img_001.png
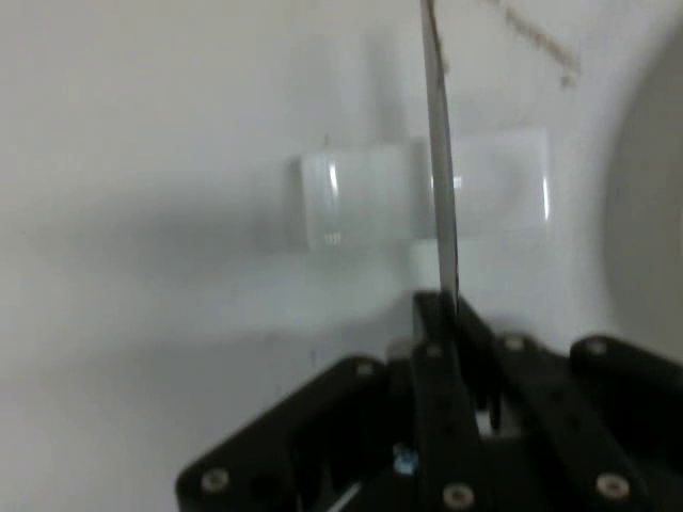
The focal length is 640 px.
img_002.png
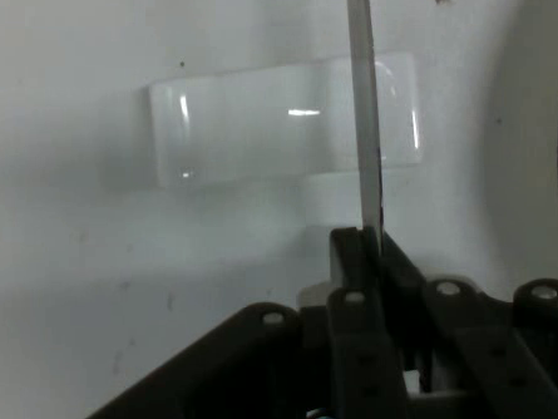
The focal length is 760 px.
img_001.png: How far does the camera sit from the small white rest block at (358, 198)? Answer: 179 mm, roughly.
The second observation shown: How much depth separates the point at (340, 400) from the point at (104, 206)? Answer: 105 mm more distance.
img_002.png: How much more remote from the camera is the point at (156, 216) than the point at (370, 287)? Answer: Looks like 50 mm.
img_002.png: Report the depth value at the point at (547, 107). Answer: It's 201 mm away.
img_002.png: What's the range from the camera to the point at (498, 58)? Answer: About 202 mm.
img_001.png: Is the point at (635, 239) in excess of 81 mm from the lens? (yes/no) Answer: yes
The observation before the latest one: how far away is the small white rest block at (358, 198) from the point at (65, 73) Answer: Close to 100 mm.
